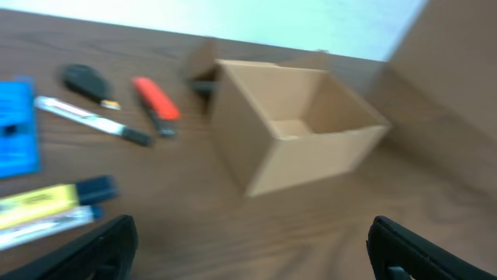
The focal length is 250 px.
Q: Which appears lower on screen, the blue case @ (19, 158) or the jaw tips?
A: the jaw tips
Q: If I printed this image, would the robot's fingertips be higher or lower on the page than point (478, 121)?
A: lower
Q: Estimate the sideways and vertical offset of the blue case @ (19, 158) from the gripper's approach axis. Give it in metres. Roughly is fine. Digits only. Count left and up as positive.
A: [0.21, -0.04]
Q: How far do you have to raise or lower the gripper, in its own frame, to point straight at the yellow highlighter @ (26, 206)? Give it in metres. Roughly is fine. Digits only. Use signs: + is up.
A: -0.06
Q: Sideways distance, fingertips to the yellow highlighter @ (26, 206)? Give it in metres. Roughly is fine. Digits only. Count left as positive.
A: 0.18
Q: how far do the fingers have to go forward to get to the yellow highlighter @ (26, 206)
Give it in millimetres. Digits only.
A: 86
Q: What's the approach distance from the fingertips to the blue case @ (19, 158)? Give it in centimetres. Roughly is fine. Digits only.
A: 13
